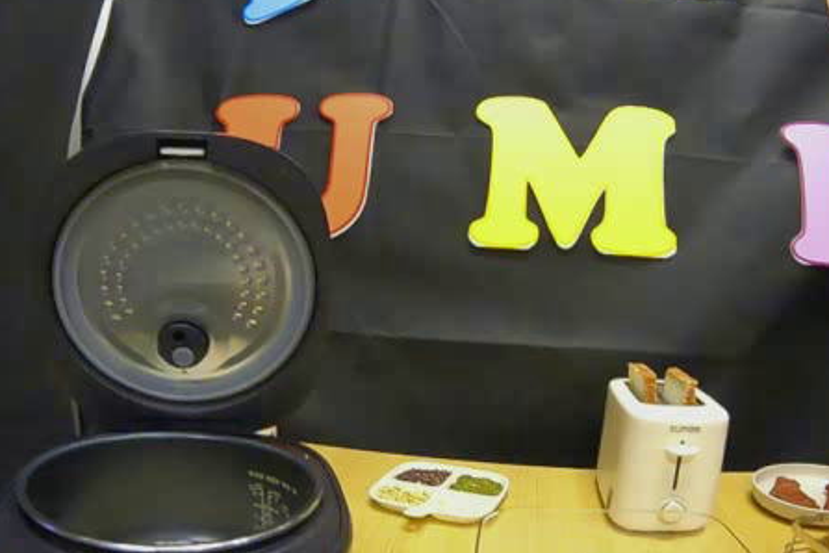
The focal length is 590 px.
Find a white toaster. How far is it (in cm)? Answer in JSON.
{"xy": [663, 438], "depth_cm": 57.6}
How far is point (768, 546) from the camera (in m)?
0.533
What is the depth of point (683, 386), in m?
0.648
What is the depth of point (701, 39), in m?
0.868
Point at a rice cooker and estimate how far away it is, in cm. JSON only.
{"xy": [177, 503], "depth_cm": 38.5}
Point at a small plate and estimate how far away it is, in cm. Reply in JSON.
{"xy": [464, 507], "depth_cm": 64.7}
